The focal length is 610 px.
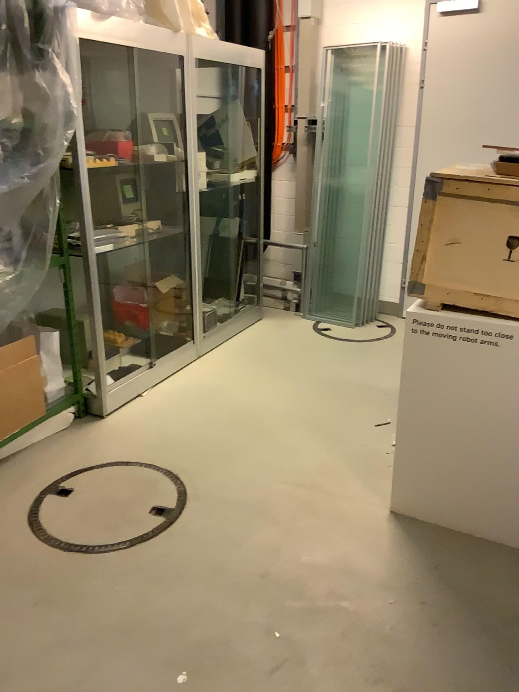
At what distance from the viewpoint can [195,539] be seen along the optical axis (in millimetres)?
2358

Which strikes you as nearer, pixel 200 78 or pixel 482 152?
pixel 200 78

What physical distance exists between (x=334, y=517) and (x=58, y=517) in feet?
3.70

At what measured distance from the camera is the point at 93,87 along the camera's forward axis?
403 cm

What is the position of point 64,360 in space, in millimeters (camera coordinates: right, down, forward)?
(-1027, 76, 3191)

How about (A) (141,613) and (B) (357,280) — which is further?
(B) (357,280)

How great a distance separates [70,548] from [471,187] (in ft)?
6.41

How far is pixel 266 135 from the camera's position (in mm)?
4581

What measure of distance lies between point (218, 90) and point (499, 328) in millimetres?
2797

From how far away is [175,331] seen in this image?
4.10 metres

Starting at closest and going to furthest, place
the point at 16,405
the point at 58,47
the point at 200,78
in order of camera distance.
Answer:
the point at 58,47
the point at 16,405
the point at 200,78

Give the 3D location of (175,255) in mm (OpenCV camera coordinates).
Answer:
(-553, -598, 3974)

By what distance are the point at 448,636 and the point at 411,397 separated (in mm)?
826

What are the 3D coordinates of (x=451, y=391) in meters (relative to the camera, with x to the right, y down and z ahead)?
(0.71, 0.17, 2.25)

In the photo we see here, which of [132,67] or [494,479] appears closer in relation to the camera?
[494,479]

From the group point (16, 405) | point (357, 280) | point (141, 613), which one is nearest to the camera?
point (141, 613)

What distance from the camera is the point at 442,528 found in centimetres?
241

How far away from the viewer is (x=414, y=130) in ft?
14.9

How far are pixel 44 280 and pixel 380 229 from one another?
2812mm

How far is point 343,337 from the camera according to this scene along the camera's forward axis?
14.8ft

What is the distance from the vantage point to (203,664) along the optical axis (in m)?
1.81

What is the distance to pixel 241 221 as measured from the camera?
15.1 feet

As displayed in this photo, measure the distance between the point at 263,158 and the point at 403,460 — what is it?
290cm
